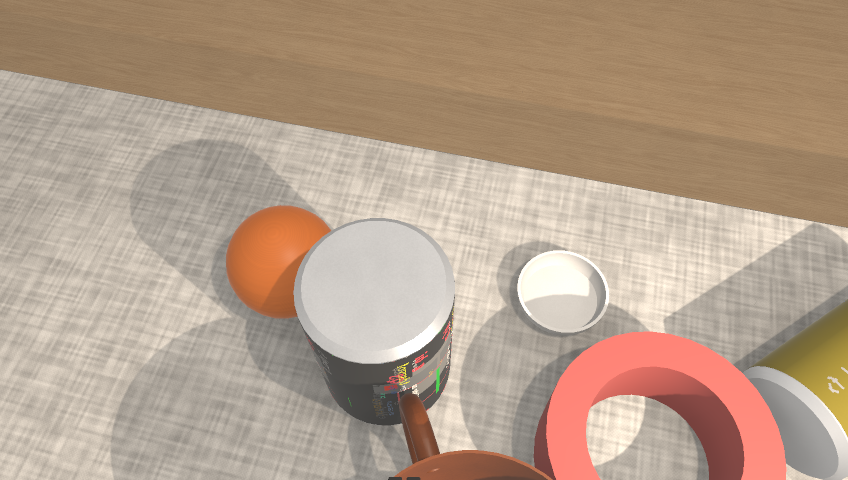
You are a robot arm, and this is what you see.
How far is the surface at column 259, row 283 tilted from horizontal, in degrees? 50
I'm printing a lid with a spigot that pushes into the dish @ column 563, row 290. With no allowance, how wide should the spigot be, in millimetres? 51
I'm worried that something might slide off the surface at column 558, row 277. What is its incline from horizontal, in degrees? 0
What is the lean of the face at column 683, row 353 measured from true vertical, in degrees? 90
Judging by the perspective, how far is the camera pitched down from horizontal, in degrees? 60
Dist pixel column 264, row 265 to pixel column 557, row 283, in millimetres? 180
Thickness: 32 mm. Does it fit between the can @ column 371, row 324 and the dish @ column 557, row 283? Yes.
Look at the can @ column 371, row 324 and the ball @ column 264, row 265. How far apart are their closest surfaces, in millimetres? 10
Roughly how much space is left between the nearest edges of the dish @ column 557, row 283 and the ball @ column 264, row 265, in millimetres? 107
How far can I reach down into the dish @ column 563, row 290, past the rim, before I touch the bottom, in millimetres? 10
